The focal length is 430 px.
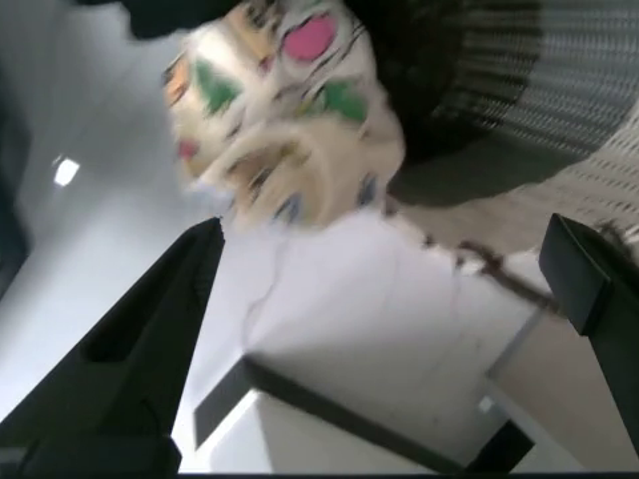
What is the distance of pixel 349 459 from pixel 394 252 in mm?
382

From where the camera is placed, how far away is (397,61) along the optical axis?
636 mm

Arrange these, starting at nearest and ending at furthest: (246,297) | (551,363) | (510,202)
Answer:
(510,202)
(246,297)
(551,363)

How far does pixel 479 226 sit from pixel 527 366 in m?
0.764

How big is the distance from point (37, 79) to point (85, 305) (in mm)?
323

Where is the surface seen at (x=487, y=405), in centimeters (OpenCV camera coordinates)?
(43.1, 42.5, 106.5)

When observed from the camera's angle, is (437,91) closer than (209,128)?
No

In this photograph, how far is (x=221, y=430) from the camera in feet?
2.364

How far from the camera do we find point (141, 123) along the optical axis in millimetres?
598

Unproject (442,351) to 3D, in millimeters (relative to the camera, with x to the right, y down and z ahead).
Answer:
(280, 255, 955)

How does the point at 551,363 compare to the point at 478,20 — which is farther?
the point at 551,363

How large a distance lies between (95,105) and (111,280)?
25.5 cm

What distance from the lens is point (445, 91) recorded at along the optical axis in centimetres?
63.8

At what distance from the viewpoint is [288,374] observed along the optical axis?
0.846 m

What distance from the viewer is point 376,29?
0.620m

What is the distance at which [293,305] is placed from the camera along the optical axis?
78.5cm

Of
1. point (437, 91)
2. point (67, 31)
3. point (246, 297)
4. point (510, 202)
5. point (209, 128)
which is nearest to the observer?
point (209, 128)

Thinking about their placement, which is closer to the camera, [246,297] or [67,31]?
[67,31]

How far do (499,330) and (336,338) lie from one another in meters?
0.420

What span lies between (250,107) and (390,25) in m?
0.494

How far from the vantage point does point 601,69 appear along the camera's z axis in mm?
487

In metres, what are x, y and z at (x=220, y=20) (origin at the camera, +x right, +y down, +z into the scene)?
(-0.044, -0.099, 0.197)

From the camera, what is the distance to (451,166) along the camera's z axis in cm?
53.5
